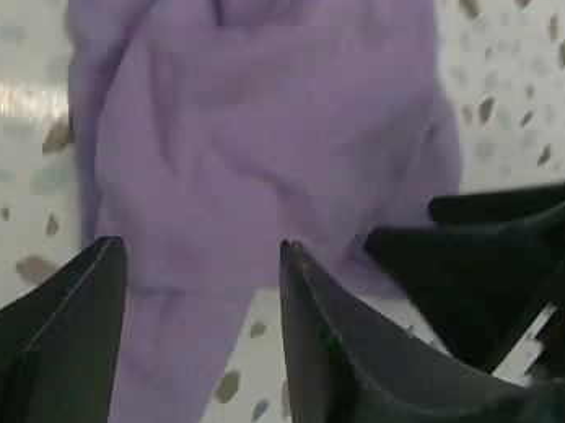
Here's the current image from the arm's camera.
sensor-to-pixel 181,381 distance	285 mm
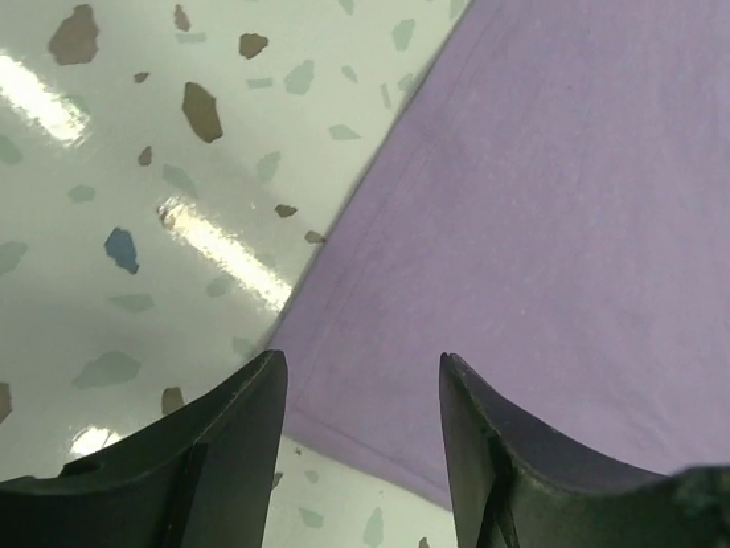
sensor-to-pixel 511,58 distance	265 mm
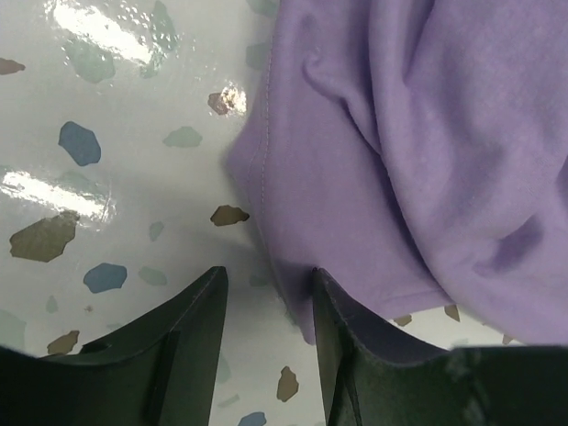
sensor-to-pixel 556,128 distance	130 mm
